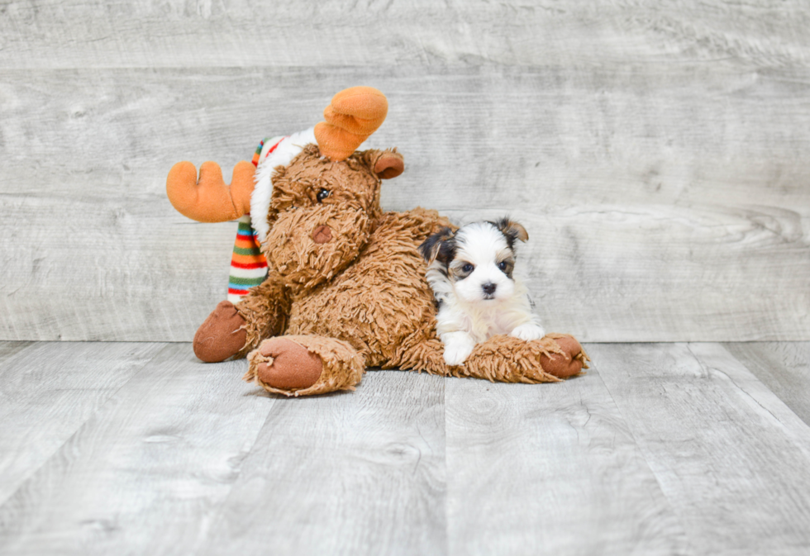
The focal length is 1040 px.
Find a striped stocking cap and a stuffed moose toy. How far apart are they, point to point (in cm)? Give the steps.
Striped stocking cap: pixel (258, 215), depth ≈ 111.4 cm
Stuffed moose toy: pixel (338, 265), depth ≈ 110.2 cm
Gap in the image plane ≈ 10.2 cm
Depth gap = 111.4 - 110.2 = 1.2 cm
Straight-line distance = sqrt(gap in the image plane^2 + depth gap^2) = sqrt(10.2^2 + 1.2^2) = 10.3 cm
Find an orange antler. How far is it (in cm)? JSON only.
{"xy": [210, 191], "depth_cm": 110.4}
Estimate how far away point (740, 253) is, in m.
1.259
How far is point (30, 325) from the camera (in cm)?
128.2
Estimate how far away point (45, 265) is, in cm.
127.4
